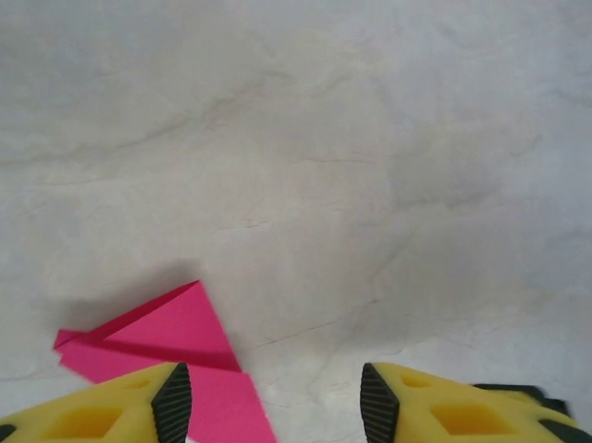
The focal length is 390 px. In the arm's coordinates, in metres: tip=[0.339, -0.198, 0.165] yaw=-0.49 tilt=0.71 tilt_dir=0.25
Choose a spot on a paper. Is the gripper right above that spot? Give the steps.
Paper: pixel (175, 328)
Spot straight below the gripper: (136, 302)
Error right in the image ≈ 0.018 m
Error up in the image ≈ -0.014 m
Image right, in the arm's axes = (cos(yaw), sin(yaw)) = (cos(-0.49), sin(-0.49)) = (0.882, -0.471)
Image up, in the arm's axes = (-sin(yaw), cos(yaw)) = (0.471, 0.882)
Move = error right · image right + error up · image up = 0.018 · (0.882, -0.471) + (-0.014) · (0.471, 0.882) = (0.009, -0.021) m
Target = tip + move = (0.339, -0.198) + (0.009, -0.021) = (0.348, -0.219) m
Length of the move = √(0.009² + (-0.021)²) = 0.023 m
Lined up (within 0.02 m)? 0.023 ≥ 0.02, so no
